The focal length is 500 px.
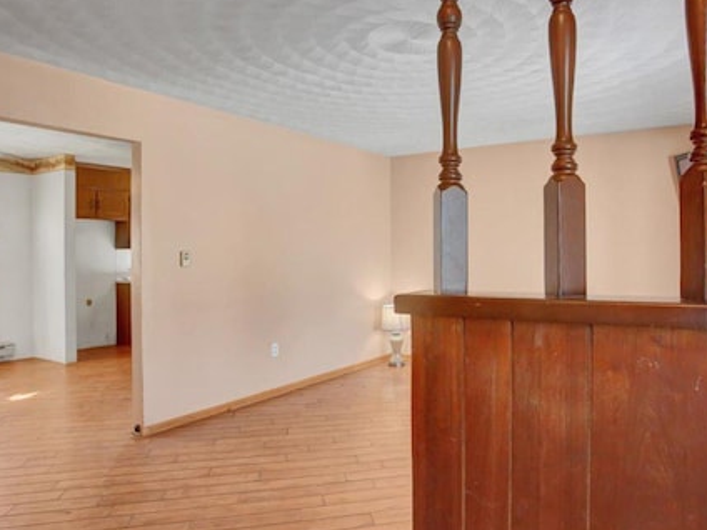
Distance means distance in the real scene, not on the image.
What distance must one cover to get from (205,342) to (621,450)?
3659mm

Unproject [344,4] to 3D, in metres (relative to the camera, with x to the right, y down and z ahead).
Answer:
(-0.03, -1.16, 2.22)

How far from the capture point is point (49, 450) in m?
3.51

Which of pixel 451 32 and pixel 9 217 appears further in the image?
pixel 9 217

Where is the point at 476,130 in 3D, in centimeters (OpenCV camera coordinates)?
(115, -125, 449)

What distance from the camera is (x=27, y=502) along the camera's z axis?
2.77 meters

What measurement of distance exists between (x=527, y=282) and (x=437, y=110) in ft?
7.14

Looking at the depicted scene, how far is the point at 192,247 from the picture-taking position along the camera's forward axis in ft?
12.9

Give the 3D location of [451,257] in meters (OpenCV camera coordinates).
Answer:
(0.19, -0.02, 0.96)

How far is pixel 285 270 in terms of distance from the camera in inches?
184

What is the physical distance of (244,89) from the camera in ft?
11.4

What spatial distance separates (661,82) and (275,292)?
11.2ft

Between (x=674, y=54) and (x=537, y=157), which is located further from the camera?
(x=537, y=157)

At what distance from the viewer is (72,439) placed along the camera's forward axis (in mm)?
3711

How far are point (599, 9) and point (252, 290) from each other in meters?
3.29

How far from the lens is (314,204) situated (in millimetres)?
4934

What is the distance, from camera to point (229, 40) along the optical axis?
2.69 metres

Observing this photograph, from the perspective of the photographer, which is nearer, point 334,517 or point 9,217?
point 334,517

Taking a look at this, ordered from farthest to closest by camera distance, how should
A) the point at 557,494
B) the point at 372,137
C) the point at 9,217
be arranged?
1. the point at 9,217
2. the point at 372,137
3. the point at 557,494

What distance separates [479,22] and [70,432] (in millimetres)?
3855

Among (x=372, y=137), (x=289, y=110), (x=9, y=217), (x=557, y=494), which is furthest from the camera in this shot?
(x=9, y=217)

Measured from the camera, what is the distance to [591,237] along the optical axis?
4.61 m

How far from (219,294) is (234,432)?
1084 millimetres
